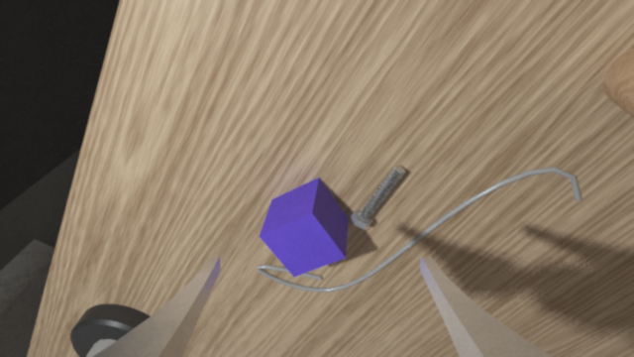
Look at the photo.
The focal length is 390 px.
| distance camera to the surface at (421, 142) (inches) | 9.4 |
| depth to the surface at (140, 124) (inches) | 10.0 |
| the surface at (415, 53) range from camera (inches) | 8.3 |
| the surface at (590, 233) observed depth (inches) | 10.3 |
